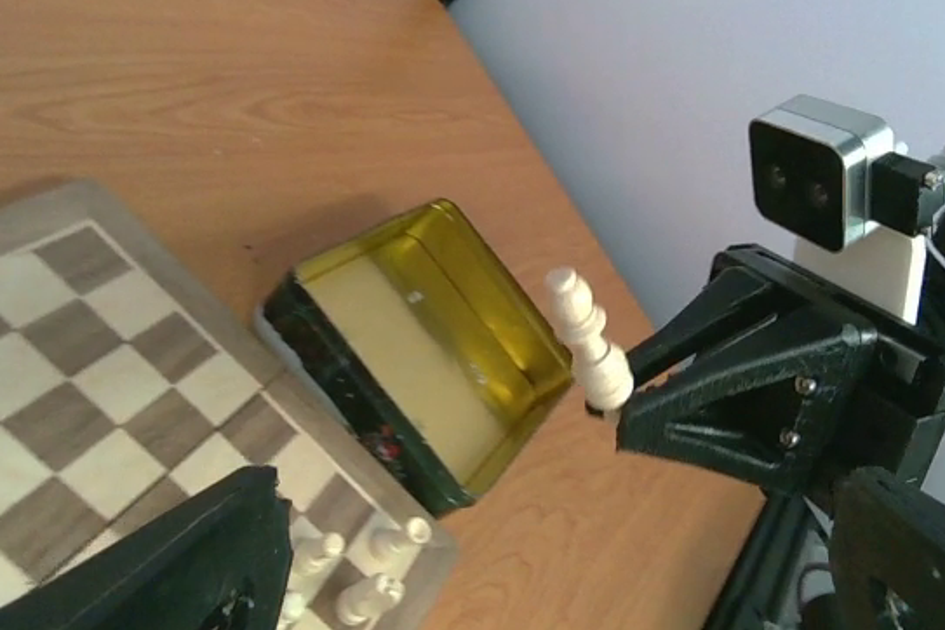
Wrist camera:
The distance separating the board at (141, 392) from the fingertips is 11.4 inches.
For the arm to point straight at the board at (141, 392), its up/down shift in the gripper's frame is 4.5 inches down.
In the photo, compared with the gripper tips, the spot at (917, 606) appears lower.
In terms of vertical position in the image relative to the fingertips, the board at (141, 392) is further up.
